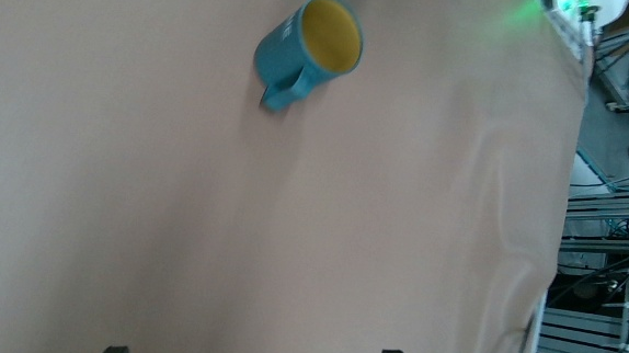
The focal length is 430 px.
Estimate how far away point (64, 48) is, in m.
0.38
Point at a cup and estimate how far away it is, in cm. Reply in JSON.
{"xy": [306, 50], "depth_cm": 40.3}
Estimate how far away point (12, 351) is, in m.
0.34
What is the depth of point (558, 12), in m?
0.85
